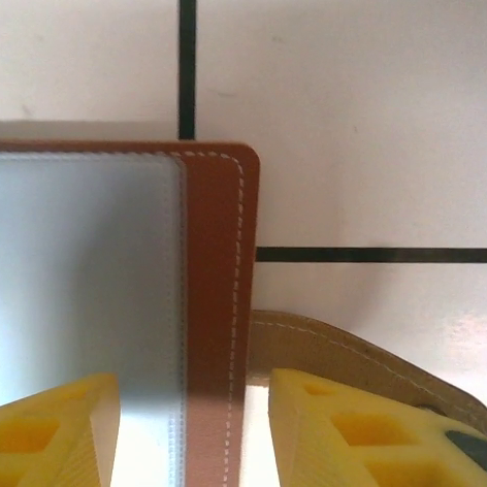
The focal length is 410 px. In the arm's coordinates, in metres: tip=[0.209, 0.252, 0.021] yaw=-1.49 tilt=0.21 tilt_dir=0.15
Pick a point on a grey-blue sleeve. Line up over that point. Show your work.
Grey-blue sleeve: at (40, 271)
Spot straight below the gripper: (193, 381)
Gap right in the image ~ -0.033 m
Gap up in the image ~ 0.029 m
Image right, in the arm's axes = (cos(yaw), sin(yaw)) = (cos(-1.49), sin(-1.49)) = (0.081, -0.997)
Image up, in the arm's axes = (-sin(yaw), cos(yaw)) = (0.997, 0.081)
Move = gap right * image right + gap up * image up = -0.033 * (0.081, -0.997) + 0.029 * (0.997, 0.081) = (0.026, 0.035) m
New position = tip + move = (0.209, 0.252) + (0.026, 0.035) = (0.235, 0.287) m
Distance to move = sqrt(0.026**2 + 0.035**2) = 0.044 m
Lined up before moving (within 0.02 m)? 0.044 >= 0.02, so no
